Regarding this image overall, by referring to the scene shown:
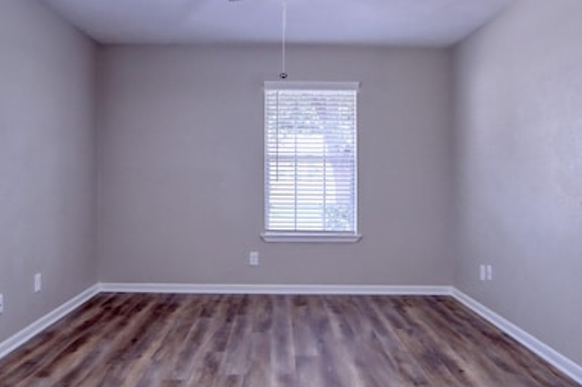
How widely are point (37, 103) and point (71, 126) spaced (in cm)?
59

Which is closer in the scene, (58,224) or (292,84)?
(58,224)

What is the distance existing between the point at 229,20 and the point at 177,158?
4.96 feet

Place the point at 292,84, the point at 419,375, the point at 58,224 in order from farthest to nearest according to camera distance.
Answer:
1. the point at 292,84
2. the point at 58,224
3. the point at 419,375

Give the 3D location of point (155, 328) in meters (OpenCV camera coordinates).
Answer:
(-1.05, 1.03, 3.54)

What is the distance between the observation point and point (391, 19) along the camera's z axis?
365 centimetres

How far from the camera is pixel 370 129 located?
4545 millimetres

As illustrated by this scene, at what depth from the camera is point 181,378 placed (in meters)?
2.69

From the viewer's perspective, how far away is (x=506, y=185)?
3.54 m

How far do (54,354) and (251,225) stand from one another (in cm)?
205

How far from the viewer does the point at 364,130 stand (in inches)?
179

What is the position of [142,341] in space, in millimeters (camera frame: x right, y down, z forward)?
(-1055, 1045, 3255)

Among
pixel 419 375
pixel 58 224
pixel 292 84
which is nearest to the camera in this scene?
pixel 419 375

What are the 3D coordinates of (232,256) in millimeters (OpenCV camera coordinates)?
(-585, 620, 4559)

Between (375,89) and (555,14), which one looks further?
(375,89)

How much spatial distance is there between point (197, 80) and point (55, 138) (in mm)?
1467

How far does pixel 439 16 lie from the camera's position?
360cm

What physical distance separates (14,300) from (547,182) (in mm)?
3708

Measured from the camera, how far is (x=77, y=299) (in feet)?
13.5

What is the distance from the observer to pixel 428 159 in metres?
4.59

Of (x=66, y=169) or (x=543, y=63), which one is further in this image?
(x=66, y=169)

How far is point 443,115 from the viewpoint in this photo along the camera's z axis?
457 centimetres

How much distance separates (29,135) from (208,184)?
1708 millimetres
